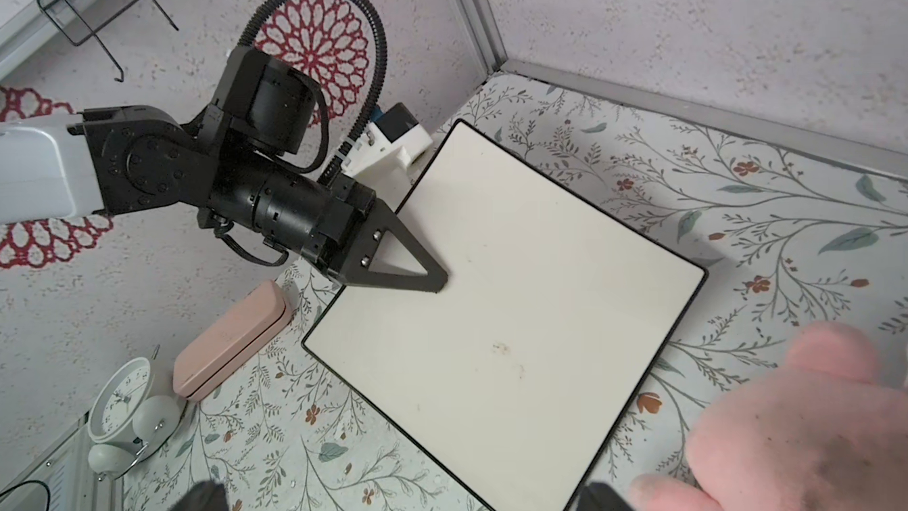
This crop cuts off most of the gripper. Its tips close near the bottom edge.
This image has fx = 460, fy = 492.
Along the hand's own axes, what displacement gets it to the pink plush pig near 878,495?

19.2 centimetres to the right / 7.6 centimetres down / 5.7 centimetres forward

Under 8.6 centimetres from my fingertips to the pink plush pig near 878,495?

no

